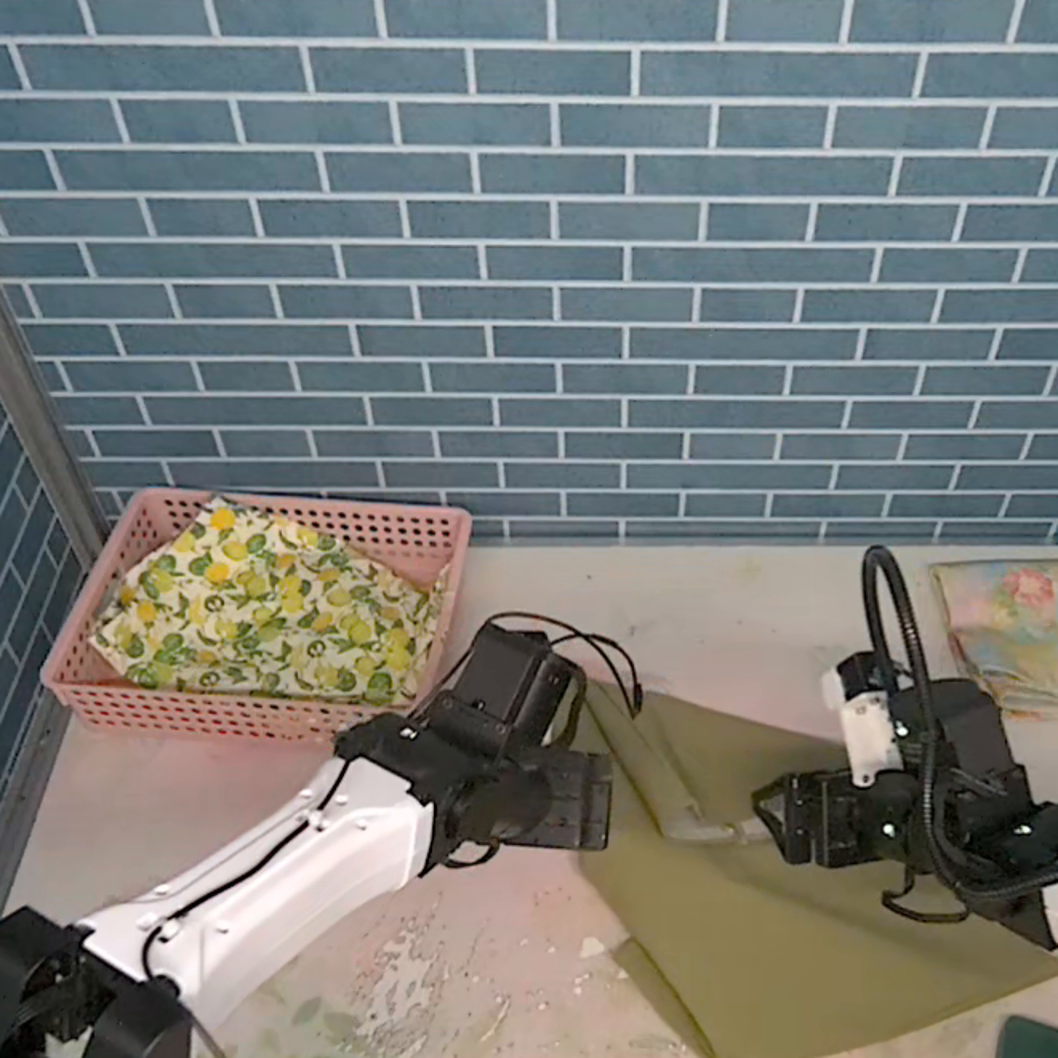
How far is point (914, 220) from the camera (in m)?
0.99
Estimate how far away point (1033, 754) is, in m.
1.08
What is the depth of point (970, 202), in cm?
99.0
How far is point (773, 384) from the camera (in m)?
1.12
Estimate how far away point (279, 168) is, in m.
0.96
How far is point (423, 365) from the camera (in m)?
1.11
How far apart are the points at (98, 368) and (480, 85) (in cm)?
46.4
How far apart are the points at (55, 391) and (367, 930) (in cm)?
60.2
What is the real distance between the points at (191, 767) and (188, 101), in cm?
55.2
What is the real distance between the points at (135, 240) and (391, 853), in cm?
68.1
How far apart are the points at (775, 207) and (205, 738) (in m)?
0.68
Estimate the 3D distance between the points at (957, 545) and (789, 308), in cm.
34.2
